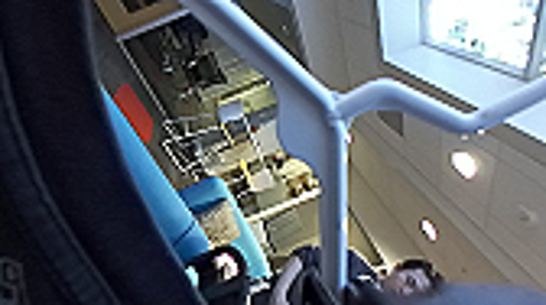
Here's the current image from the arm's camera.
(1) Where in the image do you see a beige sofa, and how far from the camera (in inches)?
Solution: beige sofa not visible
(2) distance camera pixel 160,189
I need it in inches. No need to be exact. Digits only.
Solution: 41
(3) Find the sofa. Give the pixel, then the depth in inches.
Solution: 157,199, 41 in
